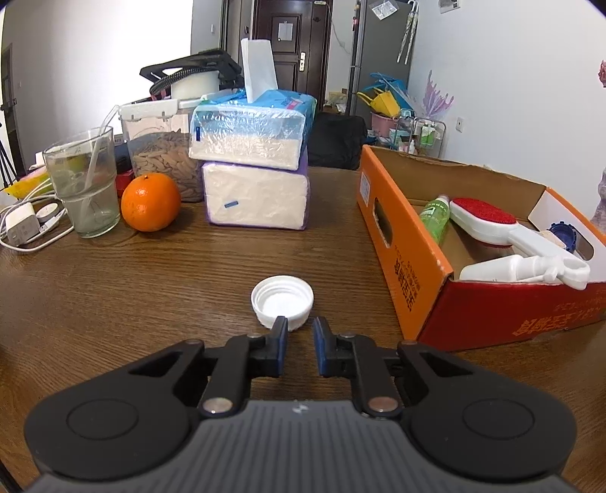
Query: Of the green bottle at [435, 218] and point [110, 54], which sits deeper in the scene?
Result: point [110, 54]
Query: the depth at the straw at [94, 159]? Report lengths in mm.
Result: 218 mm
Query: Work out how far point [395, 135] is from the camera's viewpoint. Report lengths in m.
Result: 2.024 m
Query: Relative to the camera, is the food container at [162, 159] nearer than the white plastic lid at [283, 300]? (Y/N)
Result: N
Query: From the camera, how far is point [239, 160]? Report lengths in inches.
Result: 9.2 in
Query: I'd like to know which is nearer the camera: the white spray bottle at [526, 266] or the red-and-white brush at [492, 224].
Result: the white spray bottle
